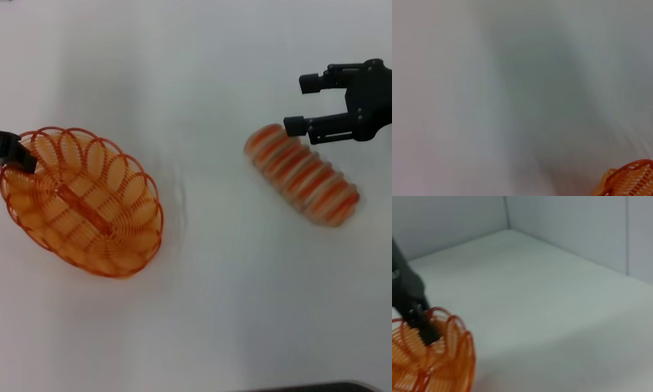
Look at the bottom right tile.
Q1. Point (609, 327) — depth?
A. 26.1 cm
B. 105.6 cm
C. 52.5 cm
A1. C.

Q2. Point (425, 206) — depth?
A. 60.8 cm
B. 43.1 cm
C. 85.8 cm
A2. C.

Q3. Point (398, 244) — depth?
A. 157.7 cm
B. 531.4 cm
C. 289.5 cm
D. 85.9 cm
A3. D.

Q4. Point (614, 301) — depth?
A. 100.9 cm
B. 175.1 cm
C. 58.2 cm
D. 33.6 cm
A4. C.

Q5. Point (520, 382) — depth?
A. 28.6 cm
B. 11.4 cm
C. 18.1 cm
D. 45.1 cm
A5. D.

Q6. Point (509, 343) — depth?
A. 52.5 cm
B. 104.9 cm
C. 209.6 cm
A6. A.

